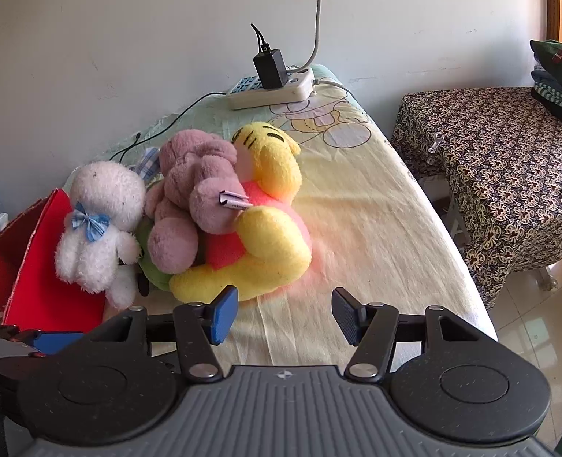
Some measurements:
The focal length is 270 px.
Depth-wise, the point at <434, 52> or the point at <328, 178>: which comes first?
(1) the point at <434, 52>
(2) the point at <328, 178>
2

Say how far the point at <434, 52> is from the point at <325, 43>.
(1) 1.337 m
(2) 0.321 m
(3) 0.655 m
2

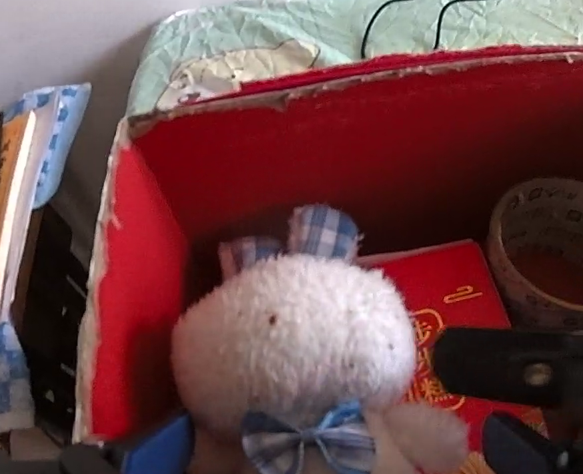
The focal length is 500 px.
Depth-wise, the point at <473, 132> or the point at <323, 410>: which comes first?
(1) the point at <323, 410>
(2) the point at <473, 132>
1

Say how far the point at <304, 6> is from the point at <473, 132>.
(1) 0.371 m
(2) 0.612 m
1

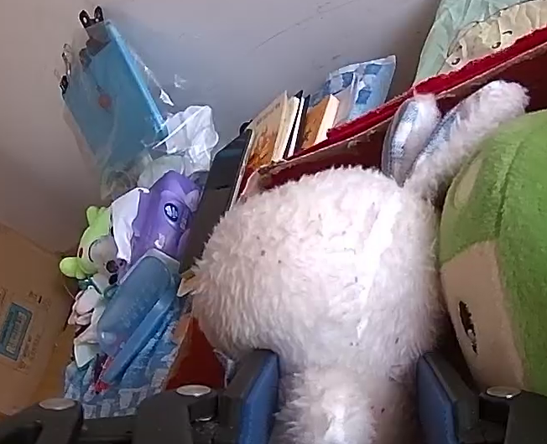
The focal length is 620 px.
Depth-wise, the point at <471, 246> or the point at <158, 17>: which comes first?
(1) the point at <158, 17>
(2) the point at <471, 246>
2

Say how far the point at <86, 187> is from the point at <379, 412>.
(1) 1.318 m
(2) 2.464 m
1

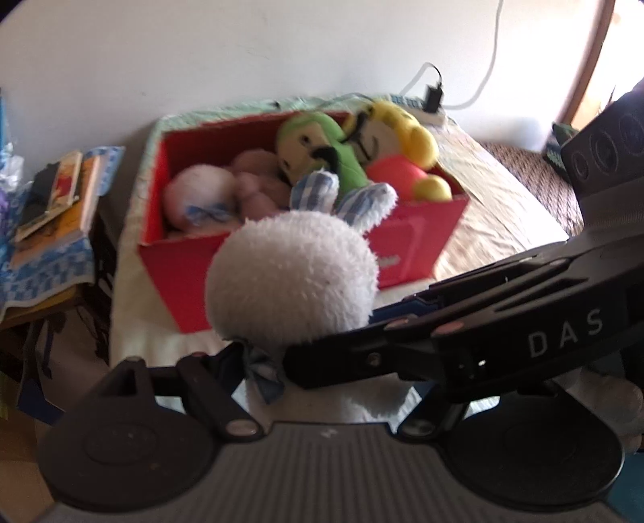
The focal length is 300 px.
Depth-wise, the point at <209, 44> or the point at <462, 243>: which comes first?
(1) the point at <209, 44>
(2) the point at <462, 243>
2

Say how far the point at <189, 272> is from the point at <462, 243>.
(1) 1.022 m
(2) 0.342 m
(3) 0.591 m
2

